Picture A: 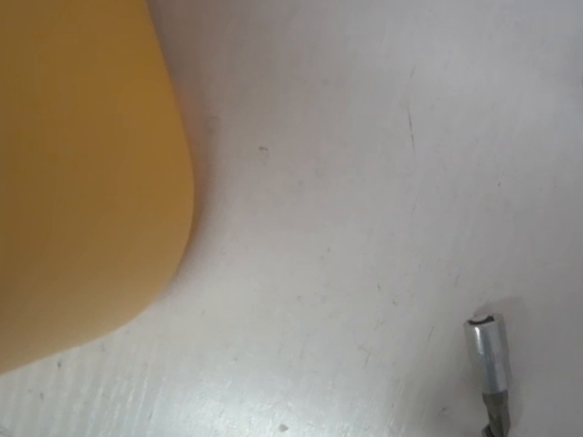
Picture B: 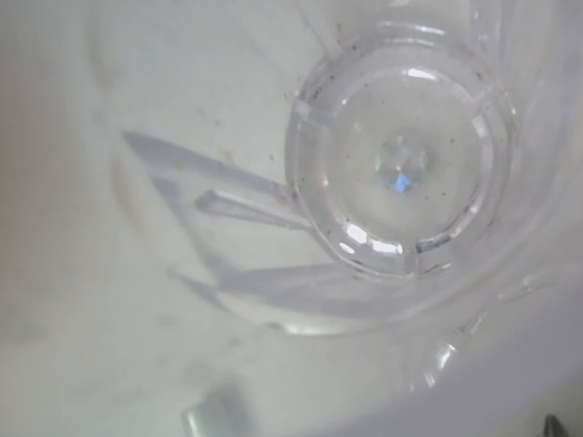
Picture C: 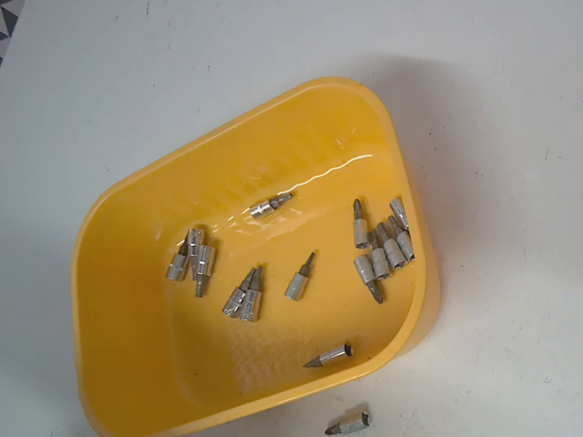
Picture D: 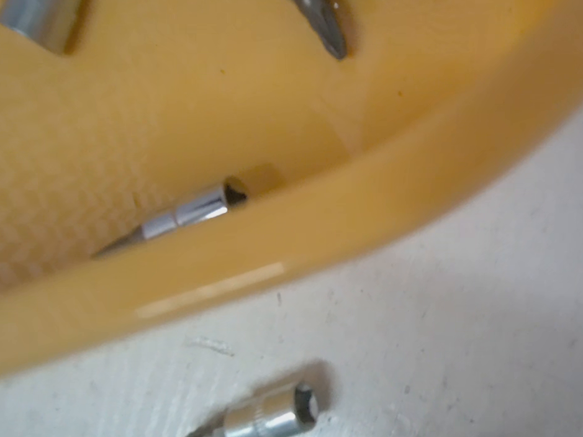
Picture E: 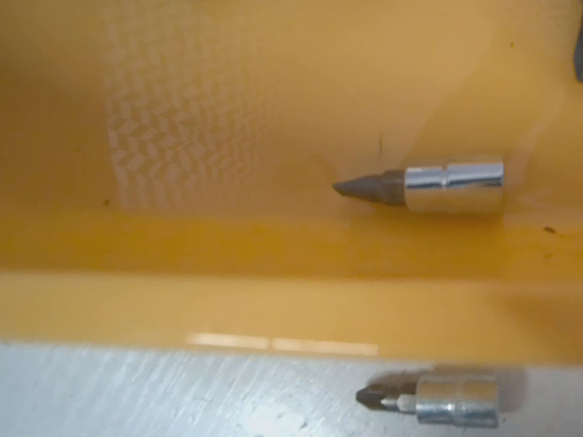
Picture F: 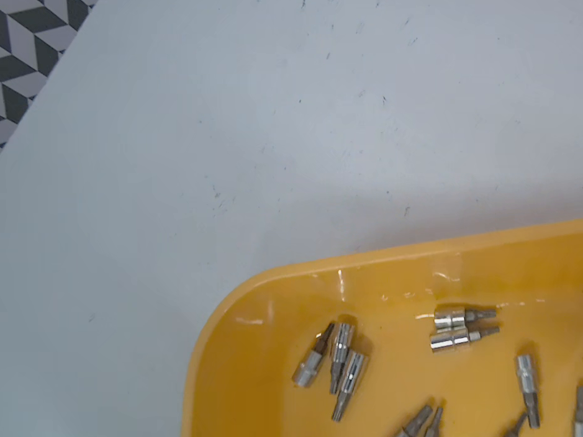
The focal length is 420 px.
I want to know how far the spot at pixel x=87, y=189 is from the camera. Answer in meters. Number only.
0.389
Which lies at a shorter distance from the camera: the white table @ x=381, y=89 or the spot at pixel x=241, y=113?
white table @ x=381, y=89
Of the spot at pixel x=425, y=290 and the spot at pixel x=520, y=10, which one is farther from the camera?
spot at pixel x=520, y=10
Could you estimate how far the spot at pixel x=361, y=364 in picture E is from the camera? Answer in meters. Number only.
0.092
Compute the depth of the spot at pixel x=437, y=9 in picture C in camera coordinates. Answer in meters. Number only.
0.305
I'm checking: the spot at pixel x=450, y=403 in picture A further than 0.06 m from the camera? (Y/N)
Y
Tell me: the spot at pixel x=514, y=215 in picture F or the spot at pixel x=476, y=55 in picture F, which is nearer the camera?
spot at pixel x=514, y=215 in picture F
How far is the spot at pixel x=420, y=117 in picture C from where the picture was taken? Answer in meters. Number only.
0.289
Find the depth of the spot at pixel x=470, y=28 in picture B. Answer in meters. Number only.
0.110
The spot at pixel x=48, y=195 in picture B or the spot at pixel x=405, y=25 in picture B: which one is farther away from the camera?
spot at pixel x=48, y=195 in picture B
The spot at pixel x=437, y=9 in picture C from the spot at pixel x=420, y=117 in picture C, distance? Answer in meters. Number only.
0.078
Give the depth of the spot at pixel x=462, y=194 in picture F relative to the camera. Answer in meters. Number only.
0.234
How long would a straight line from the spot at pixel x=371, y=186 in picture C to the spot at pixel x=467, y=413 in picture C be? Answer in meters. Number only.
0.155
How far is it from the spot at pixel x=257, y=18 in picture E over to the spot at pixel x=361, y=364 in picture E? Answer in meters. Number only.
0.078
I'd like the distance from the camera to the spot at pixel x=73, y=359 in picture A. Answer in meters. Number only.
0.144
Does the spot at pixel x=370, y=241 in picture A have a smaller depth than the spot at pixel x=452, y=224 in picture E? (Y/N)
N
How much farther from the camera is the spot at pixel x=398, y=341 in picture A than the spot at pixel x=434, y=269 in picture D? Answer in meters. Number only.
0.026
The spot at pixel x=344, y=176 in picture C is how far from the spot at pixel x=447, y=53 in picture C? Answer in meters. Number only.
0.109
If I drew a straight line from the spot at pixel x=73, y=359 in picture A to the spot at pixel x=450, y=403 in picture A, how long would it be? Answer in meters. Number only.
0.114
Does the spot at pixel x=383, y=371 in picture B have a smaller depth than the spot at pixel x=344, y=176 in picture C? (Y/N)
Y
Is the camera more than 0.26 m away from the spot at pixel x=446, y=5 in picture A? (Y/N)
N
